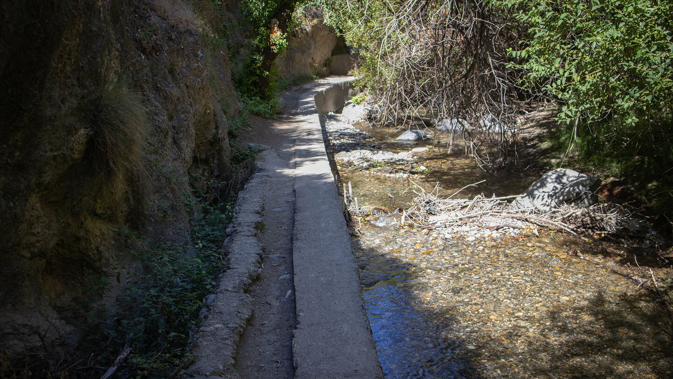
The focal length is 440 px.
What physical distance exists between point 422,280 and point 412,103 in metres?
2.47

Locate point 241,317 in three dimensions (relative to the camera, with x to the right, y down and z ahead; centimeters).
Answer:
(-70, 94, 324)

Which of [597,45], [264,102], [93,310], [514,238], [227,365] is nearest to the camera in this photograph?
[227,365]

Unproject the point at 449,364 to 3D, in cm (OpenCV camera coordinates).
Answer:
(91, 141, 357)

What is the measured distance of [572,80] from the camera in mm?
5391

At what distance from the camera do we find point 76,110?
9.84ft

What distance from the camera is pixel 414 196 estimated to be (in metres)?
7.38

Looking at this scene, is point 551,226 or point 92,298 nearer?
point 92,298

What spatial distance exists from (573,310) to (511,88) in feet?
12.8

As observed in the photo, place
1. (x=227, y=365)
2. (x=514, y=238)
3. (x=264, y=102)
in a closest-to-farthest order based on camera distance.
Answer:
(x=227, y=365), (x=514, y=238), (x=264, y=102)

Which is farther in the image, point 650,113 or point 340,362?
point 650,113

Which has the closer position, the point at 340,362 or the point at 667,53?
the point at 340,362

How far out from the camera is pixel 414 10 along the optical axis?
18.5 feet

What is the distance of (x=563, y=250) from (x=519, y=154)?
4044 millimetres

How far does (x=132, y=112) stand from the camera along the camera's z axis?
11.2 ft

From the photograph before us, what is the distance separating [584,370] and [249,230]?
325cm

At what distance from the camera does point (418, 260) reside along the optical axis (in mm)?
5320

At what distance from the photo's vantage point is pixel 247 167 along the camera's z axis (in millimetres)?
7188

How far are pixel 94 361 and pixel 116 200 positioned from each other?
136cm

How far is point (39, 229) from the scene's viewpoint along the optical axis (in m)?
2.86

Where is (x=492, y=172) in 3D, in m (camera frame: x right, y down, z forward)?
(2.92, -0.31, 8.27)

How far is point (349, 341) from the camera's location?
304cm

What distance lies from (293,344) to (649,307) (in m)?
3.58
